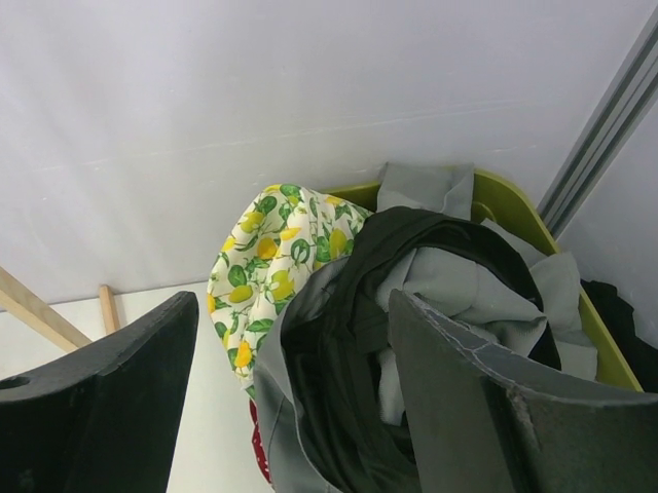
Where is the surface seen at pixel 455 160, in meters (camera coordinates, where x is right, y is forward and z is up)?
(0.139, 0.500, 0.094)

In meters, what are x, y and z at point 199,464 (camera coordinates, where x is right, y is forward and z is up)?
(-0.144, 0.484, -0.244)

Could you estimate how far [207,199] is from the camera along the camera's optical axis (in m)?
0.484

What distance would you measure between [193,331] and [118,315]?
1.668 feet

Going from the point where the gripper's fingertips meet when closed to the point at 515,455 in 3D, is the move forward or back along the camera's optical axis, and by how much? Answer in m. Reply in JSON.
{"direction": "back", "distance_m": 0.083}

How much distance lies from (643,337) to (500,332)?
0.311 meters

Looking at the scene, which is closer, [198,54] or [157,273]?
[198,54]

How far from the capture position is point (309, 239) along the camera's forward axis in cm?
34.8

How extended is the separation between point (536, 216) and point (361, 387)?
28.2cm

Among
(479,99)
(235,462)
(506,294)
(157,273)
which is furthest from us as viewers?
(157,273)

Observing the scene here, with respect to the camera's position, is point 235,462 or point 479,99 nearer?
point 479,99

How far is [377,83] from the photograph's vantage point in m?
0.400

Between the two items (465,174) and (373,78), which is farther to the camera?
(465,174)

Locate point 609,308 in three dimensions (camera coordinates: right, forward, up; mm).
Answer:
(302, 501, -67)

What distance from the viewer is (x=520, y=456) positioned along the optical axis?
0.212 feet

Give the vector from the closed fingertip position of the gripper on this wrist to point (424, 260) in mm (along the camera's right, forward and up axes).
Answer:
(73, 142, 8)

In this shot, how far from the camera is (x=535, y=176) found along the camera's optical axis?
54.2 centimetres

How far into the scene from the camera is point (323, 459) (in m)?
0.283

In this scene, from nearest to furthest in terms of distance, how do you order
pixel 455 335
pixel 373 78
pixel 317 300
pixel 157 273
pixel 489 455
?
1. pixel 489 455
2. pixel 455 335
3. pixel 317 300
4. pixel 373 78
5. pixel 157 273

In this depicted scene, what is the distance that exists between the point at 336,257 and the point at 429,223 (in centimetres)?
9.4

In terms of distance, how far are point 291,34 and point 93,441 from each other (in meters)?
0.342

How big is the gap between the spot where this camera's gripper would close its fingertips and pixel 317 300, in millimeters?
185

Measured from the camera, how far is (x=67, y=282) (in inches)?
22.35

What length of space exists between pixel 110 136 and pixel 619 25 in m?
0.453

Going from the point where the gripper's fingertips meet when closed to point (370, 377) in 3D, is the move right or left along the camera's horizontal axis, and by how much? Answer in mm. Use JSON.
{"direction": "right", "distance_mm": 38}

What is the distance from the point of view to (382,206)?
1.368 feet

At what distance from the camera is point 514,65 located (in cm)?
40.8
